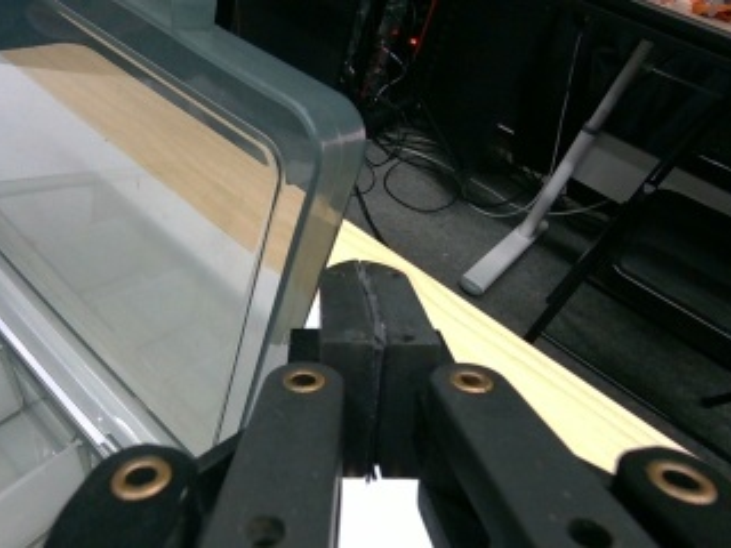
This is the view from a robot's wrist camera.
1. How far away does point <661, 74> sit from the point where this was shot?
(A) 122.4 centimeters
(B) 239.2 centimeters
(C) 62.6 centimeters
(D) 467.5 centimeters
A
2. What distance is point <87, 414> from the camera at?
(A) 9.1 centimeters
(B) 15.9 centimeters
B
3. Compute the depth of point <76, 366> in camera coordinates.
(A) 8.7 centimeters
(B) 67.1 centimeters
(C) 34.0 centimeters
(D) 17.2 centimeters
D
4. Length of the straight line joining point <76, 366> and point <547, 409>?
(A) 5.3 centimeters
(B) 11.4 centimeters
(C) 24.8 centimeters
C
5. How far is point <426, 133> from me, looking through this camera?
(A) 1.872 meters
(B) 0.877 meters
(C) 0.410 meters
A
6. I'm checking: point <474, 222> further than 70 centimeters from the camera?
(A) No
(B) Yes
B
